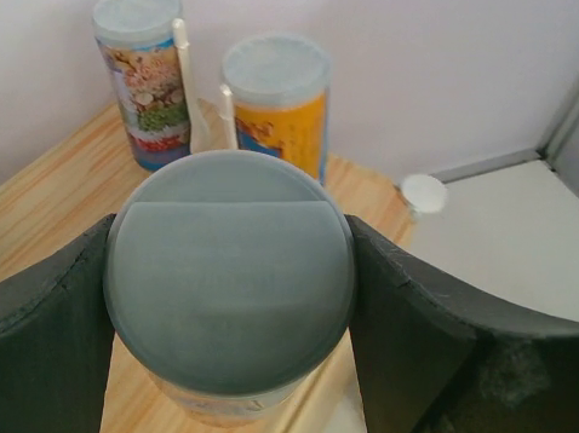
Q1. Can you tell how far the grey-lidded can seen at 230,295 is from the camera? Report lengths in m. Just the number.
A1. 0.11

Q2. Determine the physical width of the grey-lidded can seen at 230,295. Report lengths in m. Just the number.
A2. 0.06

